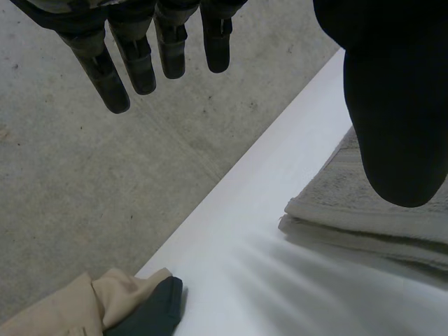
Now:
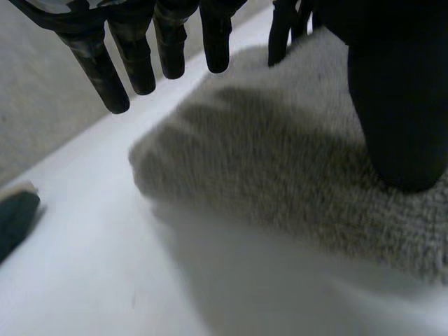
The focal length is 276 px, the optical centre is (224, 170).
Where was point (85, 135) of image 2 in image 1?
[192, 217]
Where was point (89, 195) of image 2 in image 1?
[223, 272]
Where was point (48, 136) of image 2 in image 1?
[164, 224]
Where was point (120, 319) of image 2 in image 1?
out of view
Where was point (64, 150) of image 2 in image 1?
[178, 233]
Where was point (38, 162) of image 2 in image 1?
[159, 248]
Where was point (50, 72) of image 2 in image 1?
[159, 172]
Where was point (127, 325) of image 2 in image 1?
out of view
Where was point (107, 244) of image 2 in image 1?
[260, 315]
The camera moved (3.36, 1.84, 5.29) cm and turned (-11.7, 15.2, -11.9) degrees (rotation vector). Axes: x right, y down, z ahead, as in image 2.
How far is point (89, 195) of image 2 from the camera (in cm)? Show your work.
In image 1: (223, 272)
Lens distortion: small
With the camera's turn undone = (223, 272) rotated by (11.7, -15.2, 11.9) degrees = (135, 205)
Disparity in x = 135 - 89 = 46 px
Pixels from centre = 135 - 224 = -89 px
Depth = (focal length * move right - pixels from centre * move ahead) / disparity = (276 * 3.36 - (-89) * 5.29) / 46 = (927.36 - (-470.81)) / 46 = 1398.17 / 46 = 30.4 cm
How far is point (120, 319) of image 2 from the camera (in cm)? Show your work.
In image 1: out of view, so can't triangulate
Estimated depth ~ 15.7 cm
